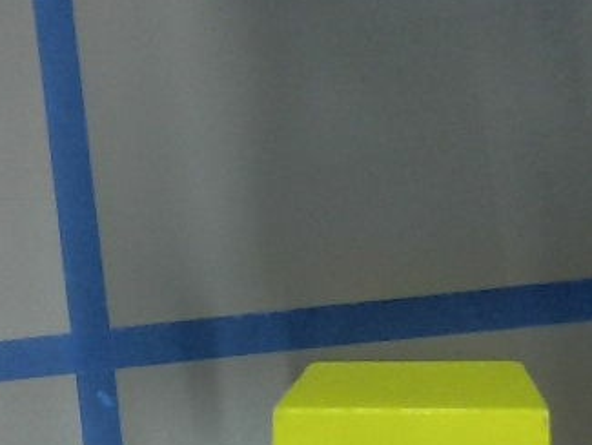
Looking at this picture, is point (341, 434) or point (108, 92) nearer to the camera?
point (341, 434)

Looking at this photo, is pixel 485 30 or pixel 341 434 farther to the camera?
pixel 485 30

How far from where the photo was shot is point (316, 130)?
0.20 meters

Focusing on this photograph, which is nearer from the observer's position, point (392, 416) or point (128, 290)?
point (392, 416)

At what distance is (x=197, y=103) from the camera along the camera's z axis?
0.20 m

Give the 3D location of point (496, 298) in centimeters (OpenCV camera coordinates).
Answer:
(4.7, 1.8, 19.3)

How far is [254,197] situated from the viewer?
0.20 metres

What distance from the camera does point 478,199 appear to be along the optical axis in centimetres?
19.4

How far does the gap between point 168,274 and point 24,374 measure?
0.143 ft

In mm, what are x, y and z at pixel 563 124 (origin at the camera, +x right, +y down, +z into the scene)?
(62, -22, 191)

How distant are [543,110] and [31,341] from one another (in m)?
0.13

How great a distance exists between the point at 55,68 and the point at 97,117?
0.02 metres

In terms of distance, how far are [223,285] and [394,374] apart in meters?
0.05

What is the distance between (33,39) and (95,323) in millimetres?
71

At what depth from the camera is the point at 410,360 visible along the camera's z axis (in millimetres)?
196

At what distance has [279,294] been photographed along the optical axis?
20.1 centimetres

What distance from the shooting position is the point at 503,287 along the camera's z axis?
0.19 metres

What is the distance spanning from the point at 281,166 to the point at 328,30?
0.03 meters

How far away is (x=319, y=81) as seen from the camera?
0.657 feet

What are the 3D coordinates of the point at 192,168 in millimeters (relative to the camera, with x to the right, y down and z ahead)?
(-25, -13, 205)

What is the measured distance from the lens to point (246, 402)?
0.664 ft
